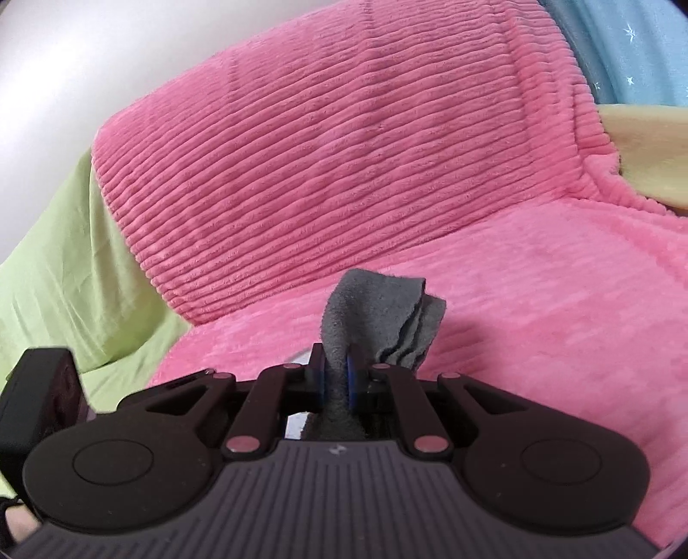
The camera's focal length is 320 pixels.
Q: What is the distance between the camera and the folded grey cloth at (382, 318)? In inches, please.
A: 6.6
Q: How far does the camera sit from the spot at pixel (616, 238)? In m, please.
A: 0.270
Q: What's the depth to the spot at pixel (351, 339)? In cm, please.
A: 14.7
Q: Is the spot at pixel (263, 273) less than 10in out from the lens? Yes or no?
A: no
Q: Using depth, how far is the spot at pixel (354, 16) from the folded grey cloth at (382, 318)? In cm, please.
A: 48.0
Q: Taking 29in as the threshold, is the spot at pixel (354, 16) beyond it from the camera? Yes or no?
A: no
